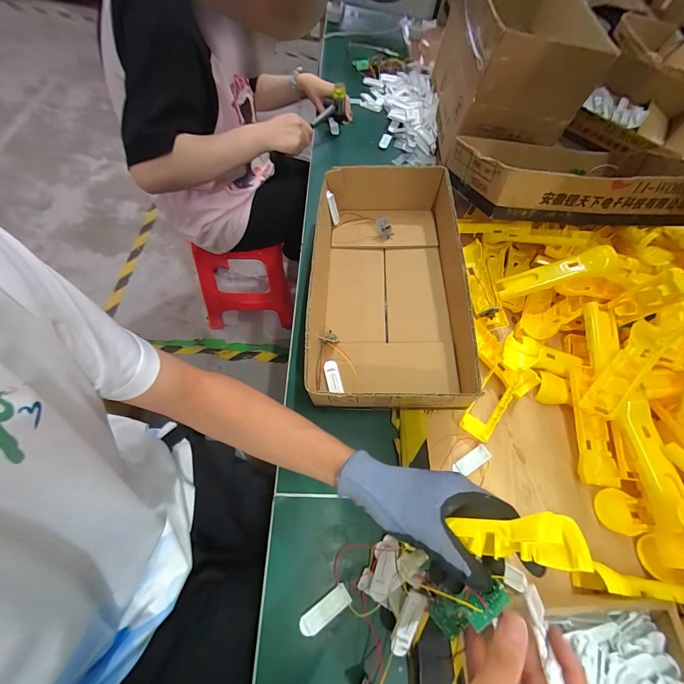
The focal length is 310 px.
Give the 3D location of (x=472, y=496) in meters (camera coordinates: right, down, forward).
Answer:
(0.111, 0.131, 0.262)

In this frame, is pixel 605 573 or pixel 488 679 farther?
pixel 605 573

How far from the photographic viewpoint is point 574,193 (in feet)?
1.525

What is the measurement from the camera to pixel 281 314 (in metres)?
1.283

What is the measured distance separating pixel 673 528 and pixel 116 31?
3.861 feet

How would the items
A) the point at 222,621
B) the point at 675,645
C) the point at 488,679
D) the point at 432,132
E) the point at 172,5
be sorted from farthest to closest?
the point at 432,132 → the point at 172,5 → the point at 222,621 → the point at 675,645 → the point at 488,679

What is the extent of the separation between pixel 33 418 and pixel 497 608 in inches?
14.13

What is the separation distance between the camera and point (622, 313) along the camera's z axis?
45.5 centimetres

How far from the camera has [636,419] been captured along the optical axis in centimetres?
40.3

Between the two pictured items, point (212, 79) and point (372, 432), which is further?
point (212, 79)

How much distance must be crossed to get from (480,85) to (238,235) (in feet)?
2.068

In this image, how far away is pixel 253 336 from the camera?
1325mm

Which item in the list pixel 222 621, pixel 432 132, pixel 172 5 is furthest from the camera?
pixel 432 132

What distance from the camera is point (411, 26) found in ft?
3.419

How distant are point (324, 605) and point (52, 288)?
15.72 inches

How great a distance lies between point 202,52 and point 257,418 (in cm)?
66.1

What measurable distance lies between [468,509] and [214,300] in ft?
3.800

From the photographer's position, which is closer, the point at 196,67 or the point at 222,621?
the point at 222,621

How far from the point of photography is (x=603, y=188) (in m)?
0.464

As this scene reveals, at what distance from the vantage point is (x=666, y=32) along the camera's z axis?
1.223 metres

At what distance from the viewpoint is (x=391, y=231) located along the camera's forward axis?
570mm

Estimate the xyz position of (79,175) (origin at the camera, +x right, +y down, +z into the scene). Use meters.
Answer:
(-1.391, -0.883, 1.627)

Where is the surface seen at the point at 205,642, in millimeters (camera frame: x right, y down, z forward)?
(-167, 369, 377)
